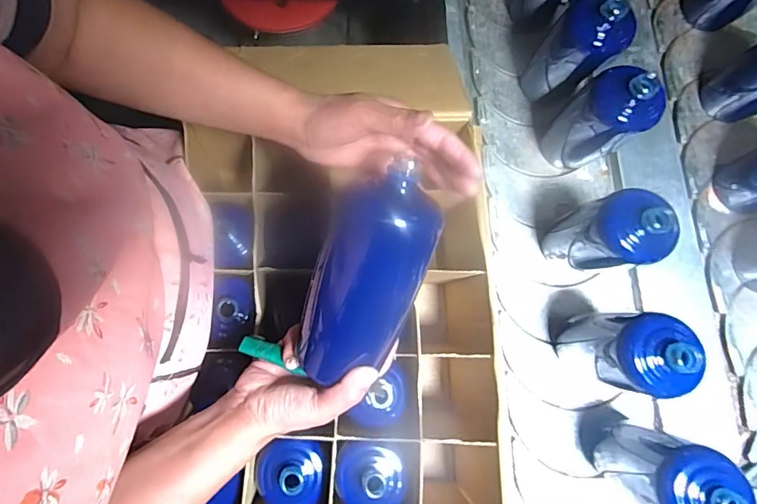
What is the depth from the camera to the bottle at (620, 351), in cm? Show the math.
Edge pixels: (560, 330), (705, 369)
Real size across the view ≈ 16.6 cm
Apparent size = √((705 − 560)² + (369 − 330)²) = 150 px
Focal length ≈ 470 px
Depth = focal length × real size / apparent size = 470 × 16.6 / 150 = 52.0 cm
